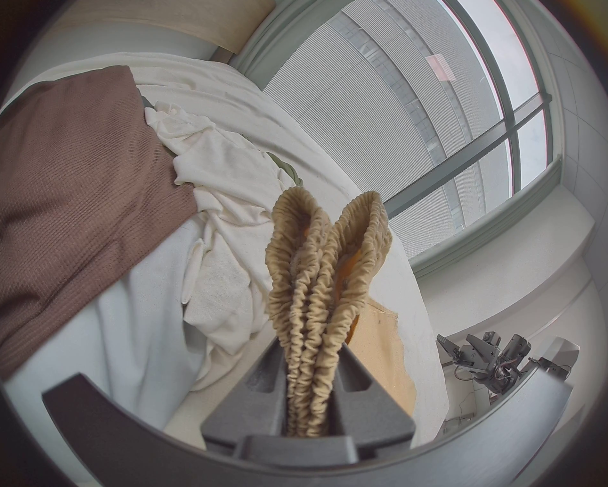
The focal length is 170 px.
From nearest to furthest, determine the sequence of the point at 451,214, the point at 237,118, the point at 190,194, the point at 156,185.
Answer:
the point at 156,185 < the point at 190,194 < the point at 237,118 < the point at 451,214

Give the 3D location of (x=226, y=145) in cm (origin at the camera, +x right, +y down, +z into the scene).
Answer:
(-9.9, -12.5, 18.1)

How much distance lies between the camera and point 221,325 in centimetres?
10.7

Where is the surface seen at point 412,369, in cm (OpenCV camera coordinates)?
(31.0, 36.0, 34.7)

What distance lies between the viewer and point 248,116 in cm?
37.7

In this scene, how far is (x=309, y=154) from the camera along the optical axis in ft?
1.90

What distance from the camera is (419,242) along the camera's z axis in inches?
59.62

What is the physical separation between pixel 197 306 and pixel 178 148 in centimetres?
16.4

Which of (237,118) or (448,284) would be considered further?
(448,284)

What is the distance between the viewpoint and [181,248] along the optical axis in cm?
10.6

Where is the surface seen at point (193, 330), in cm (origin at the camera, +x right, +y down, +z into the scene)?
(-7.9, 6.2, 9.6)

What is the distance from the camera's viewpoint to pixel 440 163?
105.8 cm

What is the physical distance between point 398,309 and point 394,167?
3.686 feet

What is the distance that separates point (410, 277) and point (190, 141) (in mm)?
1225

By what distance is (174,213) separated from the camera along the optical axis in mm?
109

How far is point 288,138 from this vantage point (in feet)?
1.65

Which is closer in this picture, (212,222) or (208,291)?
(208,291)

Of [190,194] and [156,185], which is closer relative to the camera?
[156,185]

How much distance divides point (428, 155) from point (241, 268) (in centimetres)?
155.6

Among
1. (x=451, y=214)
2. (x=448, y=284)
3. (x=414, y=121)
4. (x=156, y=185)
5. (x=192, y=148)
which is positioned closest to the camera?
(x=156, y=185)

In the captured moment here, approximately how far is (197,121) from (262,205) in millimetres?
162

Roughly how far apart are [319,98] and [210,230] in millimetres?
1156

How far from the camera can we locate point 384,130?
3.117 feet
